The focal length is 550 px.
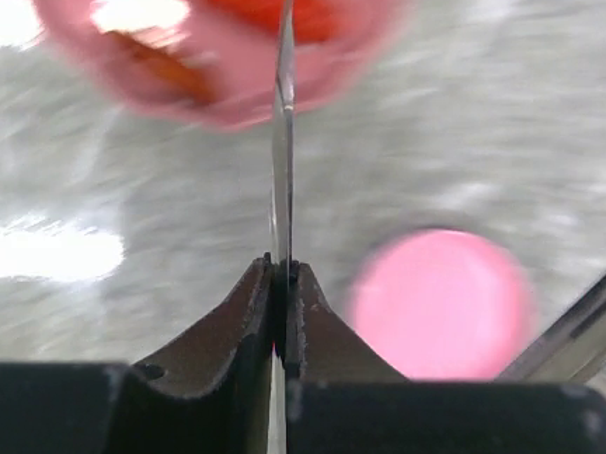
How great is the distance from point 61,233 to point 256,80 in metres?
0.13

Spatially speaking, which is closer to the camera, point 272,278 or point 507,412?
point 507,412

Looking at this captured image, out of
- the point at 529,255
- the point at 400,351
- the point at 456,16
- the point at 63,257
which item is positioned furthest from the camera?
the point at 529,255

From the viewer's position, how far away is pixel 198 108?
10.76 inches

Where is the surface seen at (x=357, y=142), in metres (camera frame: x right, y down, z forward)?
(0.031, -0.050, 0.319)

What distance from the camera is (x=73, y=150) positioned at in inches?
10.99

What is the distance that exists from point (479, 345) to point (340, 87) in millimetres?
186

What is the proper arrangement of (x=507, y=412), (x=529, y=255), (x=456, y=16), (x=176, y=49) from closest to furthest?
(x=507, y=412), (x=176, y=49), (x=456, y=16), (x=529, y=255)

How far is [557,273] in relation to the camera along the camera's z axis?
384 mm

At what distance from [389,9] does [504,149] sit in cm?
11.9

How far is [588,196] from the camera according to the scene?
37.5 centimetres

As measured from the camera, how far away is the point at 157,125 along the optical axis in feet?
0.94

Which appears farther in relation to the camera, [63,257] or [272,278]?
[63,257]

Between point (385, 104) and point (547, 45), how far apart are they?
0.12 metres

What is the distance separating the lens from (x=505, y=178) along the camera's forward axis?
35.3 centimetres

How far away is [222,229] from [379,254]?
0.10 metres

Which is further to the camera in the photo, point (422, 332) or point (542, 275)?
point (542, 275)

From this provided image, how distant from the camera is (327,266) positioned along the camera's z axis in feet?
1.10

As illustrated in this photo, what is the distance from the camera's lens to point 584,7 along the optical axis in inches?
13.28

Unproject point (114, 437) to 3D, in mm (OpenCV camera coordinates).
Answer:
(-11, 13, 34)

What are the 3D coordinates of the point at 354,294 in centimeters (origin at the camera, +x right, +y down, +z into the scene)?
(3.1, 4.1, 33.5)

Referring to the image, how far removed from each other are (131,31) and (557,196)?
286mm

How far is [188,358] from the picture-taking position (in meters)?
0.08
